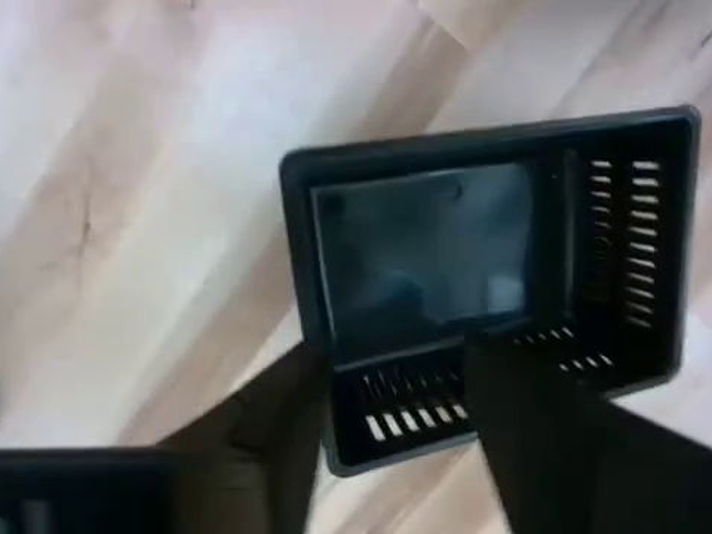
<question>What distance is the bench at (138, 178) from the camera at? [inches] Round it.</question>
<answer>roughly 9in</answer>
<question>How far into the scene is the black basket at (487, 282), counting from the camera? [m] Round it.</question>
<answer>roughly 0.25m</answer>
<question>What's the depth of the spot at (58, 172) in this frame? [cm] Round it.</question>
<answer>roughly 23cm</answer>
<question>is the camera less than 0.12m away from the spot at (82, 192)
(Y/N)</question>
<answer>N</answer>
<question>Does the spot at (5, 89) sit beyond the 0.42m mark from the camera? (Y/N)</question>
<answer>N</answer>
